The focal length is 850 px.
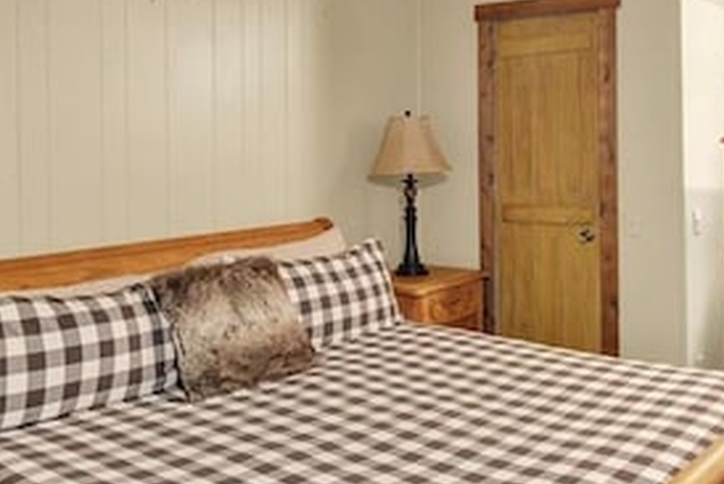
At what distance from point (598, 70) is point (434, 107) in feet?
3.31

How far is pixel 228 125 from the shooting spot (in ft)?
12.3

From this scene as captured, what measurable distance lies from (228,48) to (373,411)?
188 centimetres

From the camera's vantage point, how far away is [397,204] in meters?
4.61

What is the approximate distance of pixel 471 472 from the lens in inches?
80.0

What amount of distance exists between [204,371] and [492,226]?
2110mm

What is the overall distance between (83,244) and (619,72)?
96.1 inches

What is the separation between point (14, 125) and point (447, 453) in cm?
196

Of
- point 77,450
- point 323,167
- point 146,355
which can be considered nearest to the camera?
point 77,450

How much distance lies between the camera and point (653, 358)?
154 inches

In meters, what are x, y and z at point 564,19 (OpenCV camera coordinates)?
(1.01, -1.10, 4.03)

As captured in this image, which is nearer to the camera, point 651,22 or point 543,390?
point 543,390

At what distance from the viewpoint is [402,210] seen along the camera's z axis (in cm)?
465

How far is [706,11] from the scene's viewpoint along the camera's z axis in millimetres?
3787

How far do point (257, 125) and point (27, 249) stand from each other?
3.64 feet

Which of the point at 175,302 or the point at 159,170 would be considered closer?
the point at 175,302

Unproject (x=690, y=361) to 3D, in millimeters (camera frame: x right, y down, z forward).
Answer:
(1535, 553, 3825)

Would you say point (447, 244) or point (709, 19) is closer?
point (709, 19)

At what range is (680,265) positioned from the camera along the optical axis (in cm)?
376

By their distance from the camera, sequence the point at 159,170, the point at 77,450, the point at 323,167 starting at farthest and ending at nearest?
1. the point at 323,167
2. the point at 159,170
3. the point at 77,450

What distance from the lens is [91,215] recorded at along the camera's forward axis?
3.36 metres

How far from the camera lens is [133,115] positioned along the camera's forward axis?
135 inches

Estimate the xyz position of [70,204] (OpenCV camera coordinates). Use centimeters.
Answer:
(-105, -15, 329)
